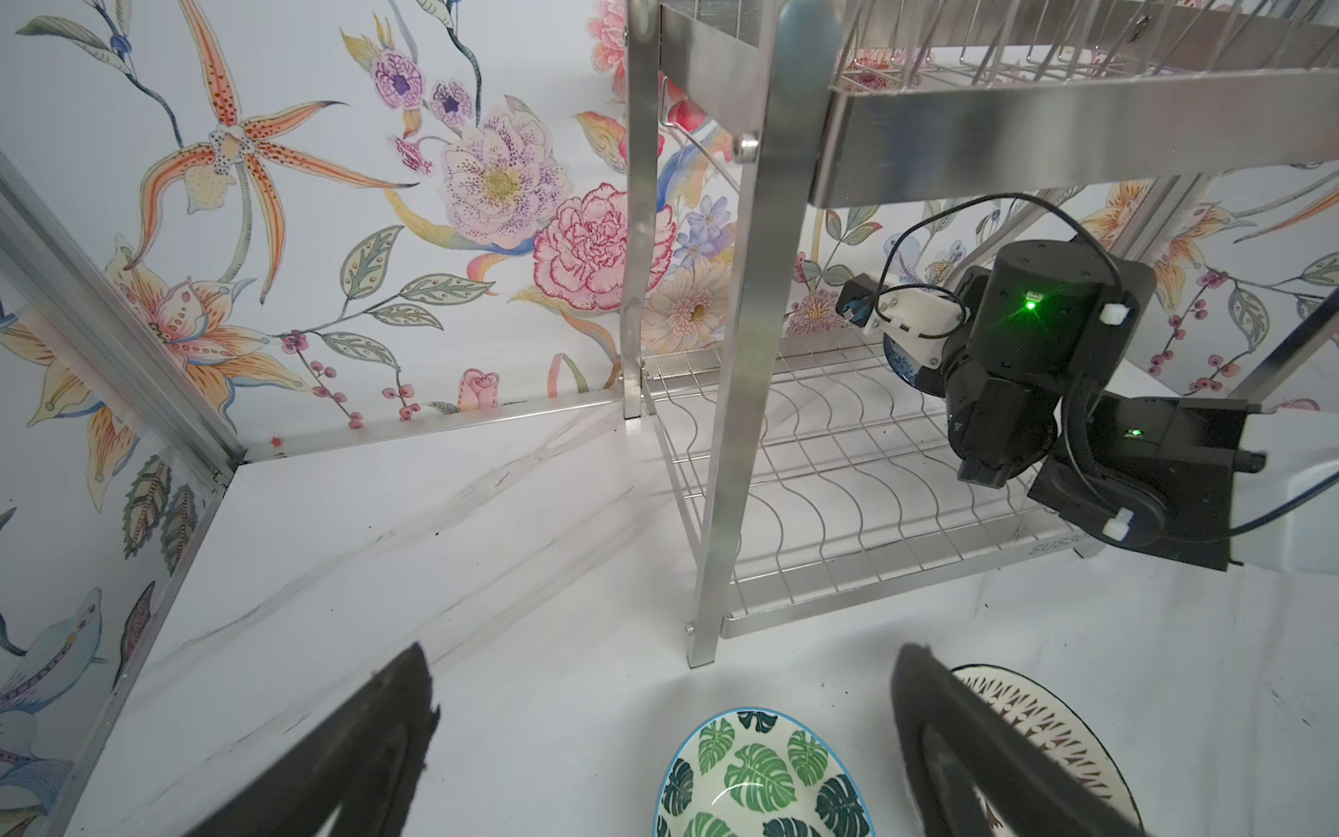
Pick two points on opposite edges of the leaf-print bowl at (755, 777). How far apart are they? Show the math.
Actual size ≈ 10.6 cm
Opposite edges: (667, 772), (846, 772)
Size in the image = 846 − 667 = 179 px
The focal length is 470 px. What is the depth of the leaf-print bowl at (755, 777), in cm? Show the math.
Depth = focal length × actual size ÷ size in the image = 470 × 10.6 ÷ 179 = 27.8 cm
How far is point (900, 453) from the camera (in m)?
0.521
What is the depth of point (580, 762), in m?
0.323
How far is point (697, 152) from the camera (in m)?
0.476
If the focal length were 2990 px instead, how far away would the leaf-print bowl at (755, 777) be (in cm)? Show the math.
Depth = focal length × actual size ÷ size in the image = 2990 × 10.6 ÷ 179 = 177.1 cm
